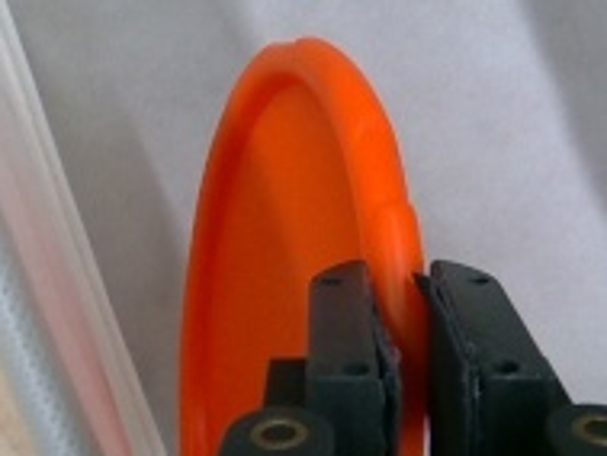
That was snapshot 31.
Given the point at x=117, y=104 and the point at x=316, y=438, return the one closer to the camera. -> It looks like the point at x=316, y=438 is nearer.
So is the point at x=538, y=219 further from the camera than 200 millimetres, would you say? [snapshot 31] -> Yes
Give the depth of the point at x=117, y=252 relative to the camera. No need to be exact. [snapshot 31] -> Approximately 267 millimetres.
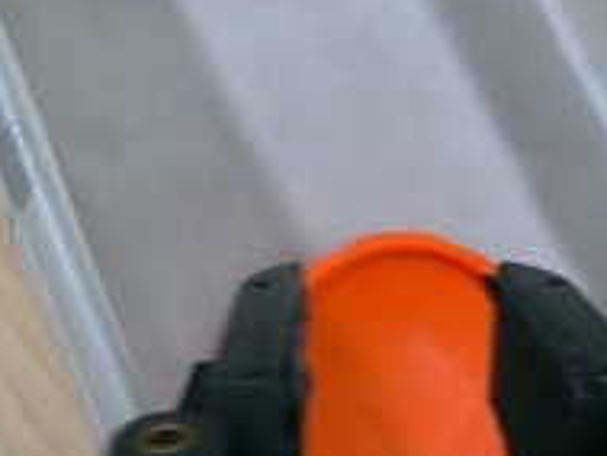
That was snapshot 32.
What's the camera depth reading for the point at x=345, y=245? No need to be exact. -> The depth is 323 millimetres.
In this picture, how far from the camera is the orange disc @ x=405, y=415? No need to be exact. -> Its depth is about 296 millimetres.
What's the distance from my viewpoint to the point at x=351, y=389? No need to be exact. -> It's roughly 295 millimetres from the lens.
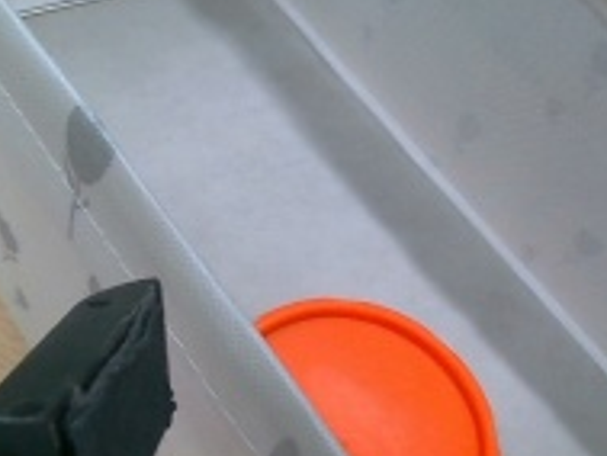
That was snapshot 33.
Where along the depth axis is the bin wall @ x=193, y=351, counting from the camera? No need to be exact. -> That's 167 millimetres.
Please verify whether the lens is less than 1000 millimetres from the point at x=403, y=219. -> Yes
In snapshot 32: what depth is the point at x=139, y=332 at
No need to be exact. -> 299 millimetres or so.
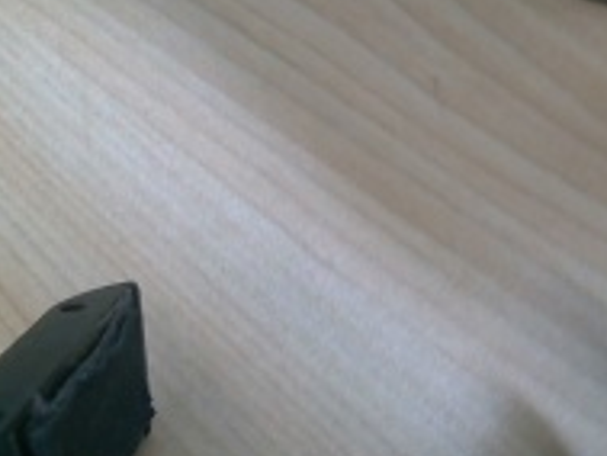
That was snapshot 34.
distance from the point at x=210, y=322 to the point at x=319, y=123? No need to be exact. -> Around 46 millimetres.
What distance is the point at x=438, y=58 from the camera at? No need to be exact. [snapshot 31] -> The camera is 298 millimetres from the point at x=438, y=58.
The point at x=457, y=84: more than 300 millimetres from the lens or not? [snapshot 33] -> Yes
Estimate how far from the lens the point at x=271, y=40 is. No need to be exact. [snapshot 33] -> Estimated at 501 millimetres.
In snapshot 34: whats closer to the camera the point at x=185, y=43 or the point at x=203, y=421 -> The point at x=203, y=421 is in front.
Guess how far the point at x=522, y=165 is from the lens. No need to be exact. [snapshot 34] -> The camera is 138 millimetres from the point at x=522, y=165.
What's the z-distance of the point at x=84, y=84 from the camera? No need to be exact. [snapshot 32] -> The point at x=84, y=84 sits about 325 millimetres away.
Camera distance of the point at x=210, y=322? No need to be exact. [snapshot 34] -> 115 millimetres, roughly.
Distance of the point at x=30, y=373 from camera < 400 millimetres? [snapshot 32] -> Yes
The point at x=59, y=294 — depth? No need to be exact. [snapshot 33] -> Around 248 millimetres.
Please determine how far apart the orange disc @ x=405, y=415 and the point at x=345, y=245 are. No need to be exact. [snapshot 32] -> Roughly 82 millimetres.
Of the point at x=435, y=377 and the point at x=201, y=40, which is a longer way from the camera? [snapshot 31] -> Probably the point at x=201, y=40.
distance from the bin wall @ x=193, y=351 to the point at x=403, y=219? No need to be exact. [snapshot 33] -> Roughly 291 millimetres.
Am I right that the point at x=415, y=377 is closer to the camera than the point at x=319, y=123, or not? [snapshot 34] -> Yes
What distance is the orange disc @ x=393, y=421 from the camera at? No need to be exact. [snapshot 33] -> 350 millimetres, roughly.
